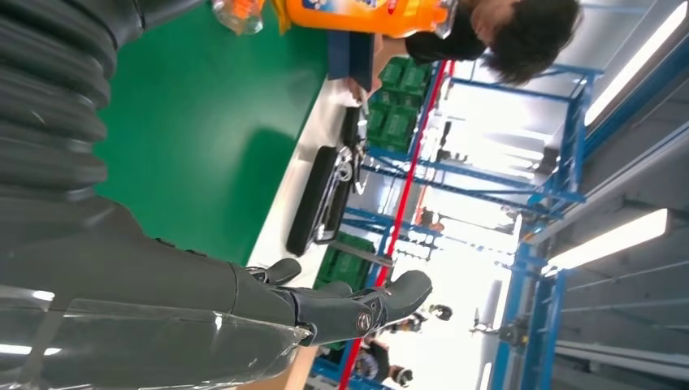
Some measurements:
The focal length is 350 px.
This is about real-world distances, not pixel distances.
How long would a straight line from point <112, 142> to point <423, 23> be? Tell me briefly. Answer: approx 0.501 m
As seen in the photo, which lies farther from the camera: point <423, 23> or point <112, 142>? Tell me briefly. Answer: Point <423, 23> is further away.
